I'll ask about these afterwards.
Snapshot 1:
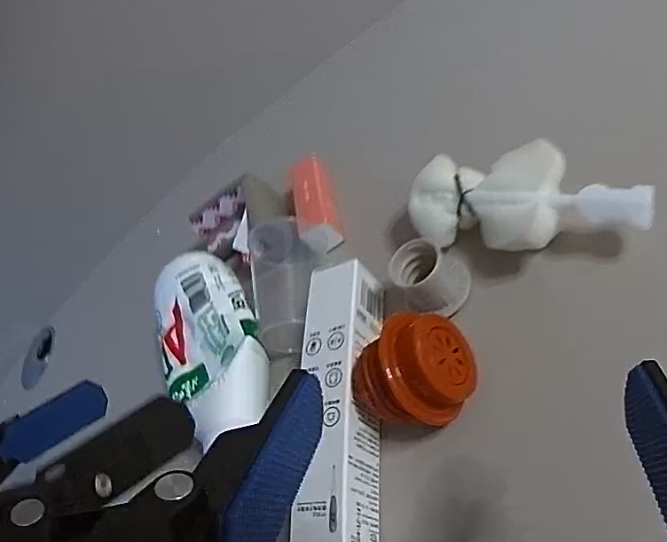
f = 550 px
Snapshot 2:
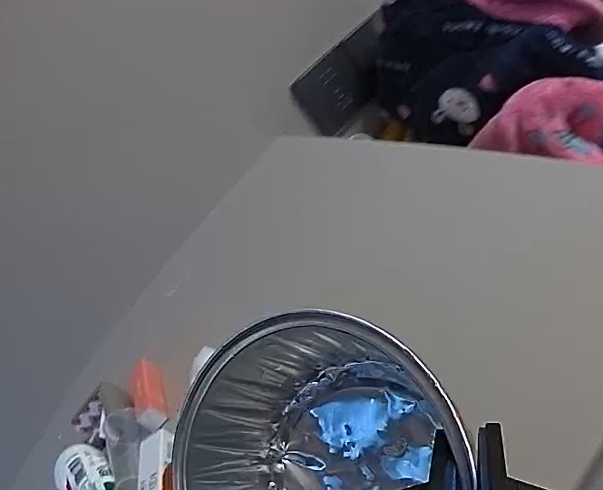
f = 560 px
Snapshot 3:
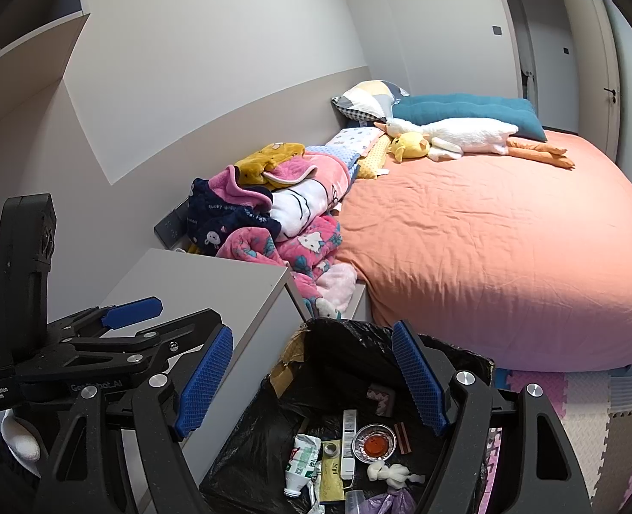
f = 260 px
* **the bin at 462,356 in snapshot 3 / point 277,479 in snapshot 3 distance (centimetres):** 39.8
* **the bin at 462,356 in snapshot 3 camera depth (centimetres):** 29.5
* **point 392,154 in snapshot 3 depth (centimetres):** 129.7
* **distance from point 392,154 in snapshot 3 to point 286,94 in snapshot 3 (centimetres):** 63.2
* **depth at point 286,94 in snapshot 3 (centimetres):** 111.2
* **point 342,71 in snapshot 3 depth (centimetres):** 163.1
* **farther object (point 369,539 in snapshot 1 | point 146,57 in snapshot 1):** point 146,57 in snapshot 1
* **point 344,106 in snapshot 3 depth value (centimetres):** 151.1
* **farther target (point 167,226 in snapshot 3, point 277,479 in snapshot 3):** point 167,226 in snapshot 3
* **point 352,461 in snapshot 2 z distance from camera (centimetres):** 13.6
